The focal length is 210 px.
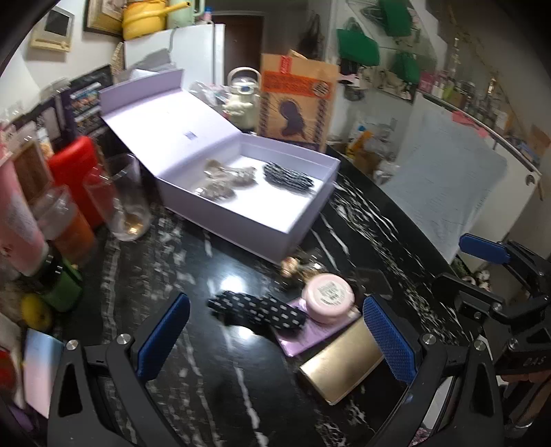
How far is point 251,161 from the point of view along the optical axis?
1.436ft

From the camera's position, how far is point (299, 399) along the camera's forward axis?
0.152 meters

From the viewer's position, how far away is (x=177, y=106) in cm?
36.2

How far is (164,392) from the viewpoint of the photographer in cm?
14.0

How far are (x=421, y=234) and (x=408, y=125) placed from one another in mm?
1595

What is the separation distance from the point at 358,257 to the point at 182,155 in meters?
0.323

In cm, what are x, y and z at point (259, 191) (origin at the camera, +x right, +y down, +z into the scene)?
(-2.7, -7.3, 36.2)

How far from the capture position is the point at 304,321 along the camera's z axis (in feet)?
0.570

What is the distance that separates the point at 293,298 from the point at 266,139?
319 mm

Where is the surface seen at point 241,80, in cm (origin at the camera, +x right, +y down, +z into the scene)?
(-9.5, -43.7, 48.7)

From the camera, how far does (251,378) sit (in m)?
0.165

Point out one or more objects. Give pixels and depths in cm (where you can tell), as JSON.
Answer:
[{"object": "teapot", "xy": [243, 100], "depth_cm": 50.5}, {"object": "drinking glass", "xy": [121, 196]}, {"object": "black checked clip", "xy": [288, 175], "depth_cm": 35.0}, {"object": "pink round tin", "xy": [327, 292], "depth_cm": 19.5}, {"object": "open lavender box", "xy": [303, 220]}, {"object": "small flowered clip", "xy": [293, 266], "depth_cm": 22.3}]

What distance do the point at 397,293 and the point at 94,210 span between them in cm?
48.1

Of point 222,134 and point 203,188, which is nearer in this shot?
point 203,188

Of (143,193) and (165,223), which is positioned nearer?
(143,193)

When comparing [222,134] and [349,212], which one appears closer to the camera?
[349,212]

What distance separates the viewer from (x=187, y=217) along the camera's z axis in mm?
302

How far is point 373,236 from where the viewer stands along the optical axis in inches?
12.13
